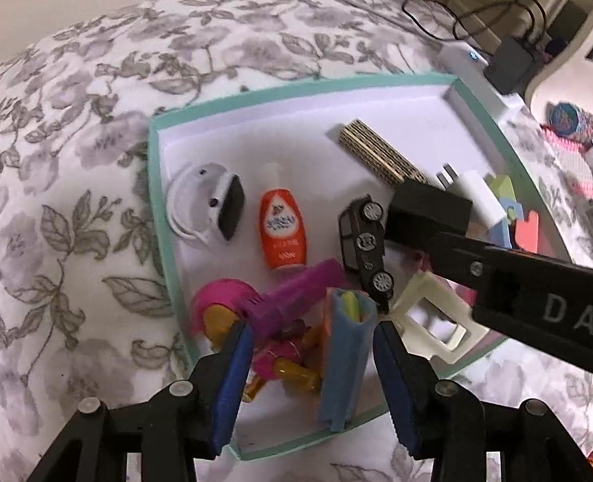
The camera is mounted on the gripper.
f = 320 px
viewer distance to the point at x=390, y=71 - 29.7 cm.
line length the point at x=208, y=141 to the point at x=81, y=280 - 14.3 cm.
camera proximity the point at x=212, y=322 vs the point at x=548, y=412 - The point at x=548, y=412.
